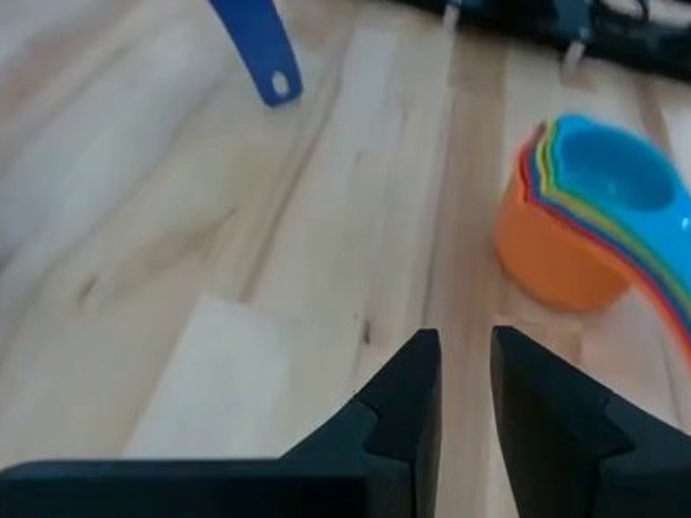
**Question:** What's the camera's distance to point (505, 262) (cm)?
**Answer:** Maybe 26.4 centimeters.

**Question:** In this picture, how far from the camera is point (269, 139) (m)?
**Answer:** Approximately 0.313 meters.

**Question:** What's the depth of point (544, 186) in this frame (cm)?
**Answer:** Roughly 22.1 centimeters from the viewpoint.

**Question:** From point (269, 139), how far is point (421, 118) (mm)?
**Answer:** I get 101 millimeters.

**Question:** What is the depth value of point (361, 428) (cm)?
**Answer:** It's roughly 6.6 centimeters from the lens.

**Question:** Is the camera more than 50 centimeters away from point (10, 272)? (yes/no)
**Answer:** No.

